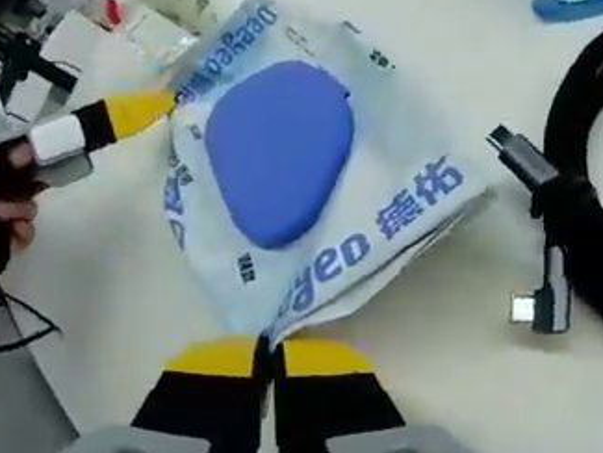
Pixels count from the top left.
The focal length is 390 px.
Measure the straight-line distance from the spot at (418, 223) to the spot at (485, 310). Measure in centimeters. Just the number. 3.6
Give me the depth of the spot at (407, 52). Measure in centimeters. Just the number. 16.3
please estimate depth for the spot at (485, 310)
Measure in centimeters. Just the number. 11.3
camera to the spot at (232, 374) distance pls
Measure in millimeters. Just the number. 91
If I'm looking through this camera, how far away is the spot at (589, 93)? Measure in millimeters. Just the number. 100
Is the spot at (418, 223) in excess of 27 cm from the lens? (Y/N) N
